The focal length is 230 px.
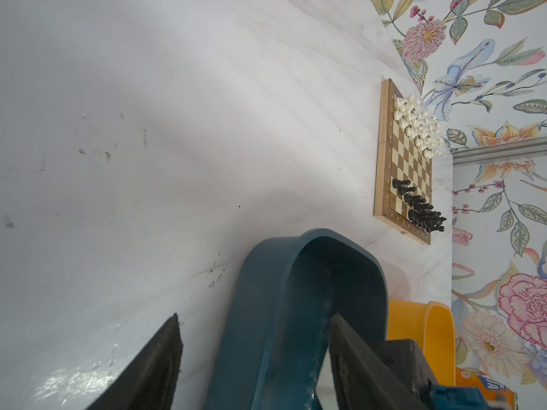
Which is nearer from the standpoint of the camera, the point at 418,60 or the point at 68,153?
the point at 68,153

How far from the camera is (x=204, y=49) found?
18.8cm

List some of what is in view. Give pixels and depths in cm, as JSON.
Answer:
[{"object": "table", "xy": [73, 177], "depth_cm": 12.6}]

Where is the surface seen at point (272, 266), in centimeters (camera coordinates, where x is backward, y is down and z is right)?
(-16.0, 3.9, -0.1)

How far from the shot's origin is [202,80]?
0.186 m

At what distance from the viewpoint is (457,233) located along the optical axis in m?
0.786

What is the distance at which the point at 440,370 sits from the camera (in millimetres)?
417

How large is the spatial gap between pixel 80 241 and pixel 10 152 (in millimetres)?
55

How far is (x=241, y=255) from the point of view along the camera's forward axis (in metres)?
0.206

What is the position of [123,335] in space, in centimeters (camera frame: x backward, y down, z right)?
(-14.1, 7.7, -9.6)

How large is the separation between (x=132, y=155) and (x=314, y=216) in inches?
7.84

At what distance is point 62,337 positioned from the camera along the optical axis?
0.121 m

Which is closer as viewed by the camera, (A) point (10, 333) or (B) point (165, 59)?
(A) point (10, 333)

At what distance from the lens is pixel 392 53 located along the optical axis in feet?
1.591

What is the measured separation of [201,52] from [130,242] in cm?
15.3

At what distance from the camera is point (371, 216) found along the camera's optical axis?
382mm

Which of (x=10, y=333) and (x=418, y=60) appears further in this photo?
(x=418, y=60)

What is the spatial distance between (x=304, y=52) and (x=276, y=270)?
0.255 m
